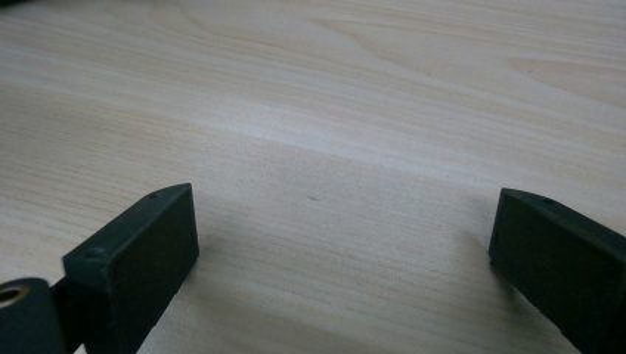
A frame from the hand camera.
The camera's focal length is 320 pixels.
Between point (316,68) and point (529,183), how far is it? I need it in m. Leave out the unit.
0.062
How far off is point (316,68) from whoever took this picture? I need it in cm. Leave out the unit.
9.2
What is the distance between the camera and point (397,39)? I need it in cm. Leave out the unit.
9.9
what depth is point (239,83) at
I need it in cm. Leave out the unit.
9.0
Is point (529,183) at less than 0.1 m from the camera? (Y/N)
Y
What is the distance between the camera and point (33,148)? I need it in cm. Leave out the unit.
7.9
